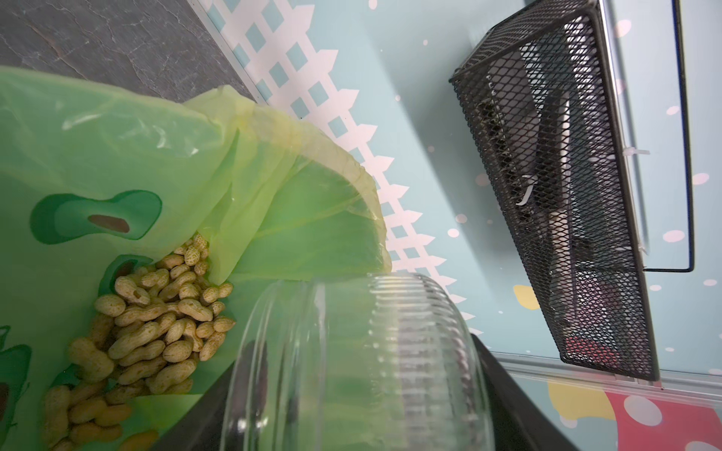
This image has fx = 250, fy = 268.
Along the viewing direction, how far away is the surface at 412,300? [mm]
roughly 77mm

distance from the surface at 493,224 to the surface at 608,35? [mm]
roughly 272mm

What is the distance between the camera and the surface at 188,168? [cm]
roughly 11.1cm

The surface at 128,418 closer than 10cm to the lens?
no

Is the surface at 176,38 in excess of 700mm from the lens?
no

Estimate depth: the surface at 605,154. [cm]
roughly 19.6cm

